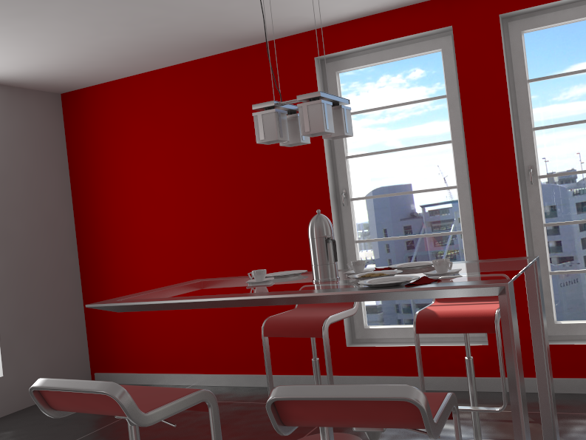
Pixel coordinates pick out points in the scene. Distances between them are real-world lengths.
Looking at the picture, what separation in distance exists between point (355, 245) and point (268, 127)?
7.65 ft

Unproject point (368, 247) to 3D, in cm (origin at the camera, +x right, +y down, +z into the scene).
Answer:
(55, 20, 475)

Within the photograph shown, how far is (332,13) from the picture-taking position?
4.39m

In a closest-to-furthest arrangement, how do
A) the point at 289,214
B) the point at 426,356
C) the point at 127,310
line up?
the point at 127,310 < the point at 426,356 < the point at 289,214

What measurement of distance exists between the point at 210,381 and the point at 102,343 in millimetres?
1169

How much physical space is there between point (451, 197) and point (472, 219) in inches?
8.2

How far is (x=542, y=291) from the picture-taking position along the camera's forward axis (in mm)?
2645

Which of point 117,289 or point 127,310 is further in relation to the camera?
point 117,289

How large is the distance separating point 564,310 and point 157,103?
3.44 m

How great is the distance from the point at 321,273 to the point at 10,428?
3.23 meters

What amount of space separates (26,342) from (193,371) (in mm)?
1354

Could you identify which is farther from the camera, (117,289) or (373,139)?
(117,289)

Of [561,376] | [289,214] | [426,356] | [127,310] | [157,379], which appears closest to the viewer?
[127,310]

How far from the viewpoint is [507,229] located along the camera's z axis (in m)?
4.19

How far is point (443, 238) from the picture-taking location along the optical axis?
4.50 m

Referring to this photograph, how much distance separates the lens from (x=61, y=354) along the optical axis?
5593 mm

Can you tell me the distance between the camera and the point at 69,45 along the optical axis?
445 centimetres

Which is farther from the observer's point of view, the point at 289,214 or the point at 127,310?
the point at 289,214

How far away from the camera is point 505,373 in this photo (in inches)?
167

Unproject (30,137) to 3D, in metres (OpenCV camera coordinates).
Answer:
(-2.21, -0.69, 5.51)

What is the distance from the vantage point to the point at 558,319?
4200mm

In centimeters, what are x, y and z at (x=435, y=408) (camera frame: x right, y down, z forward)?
(36, 48, 168)

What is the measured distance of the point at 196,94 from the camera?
205 inches
